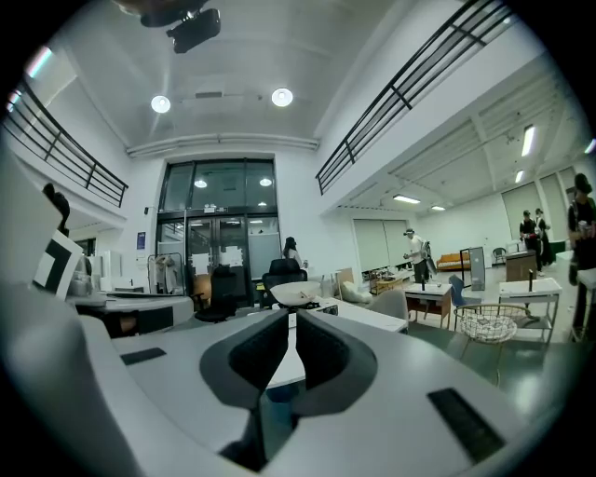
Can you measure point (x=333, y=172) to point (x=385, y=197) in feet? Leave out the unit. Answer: 5.0
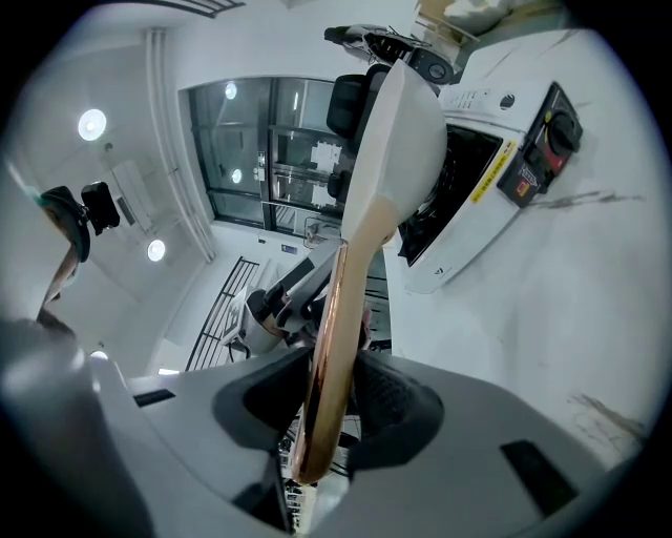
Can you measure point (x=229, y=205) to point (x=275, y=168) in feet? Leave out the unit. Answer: 6.2
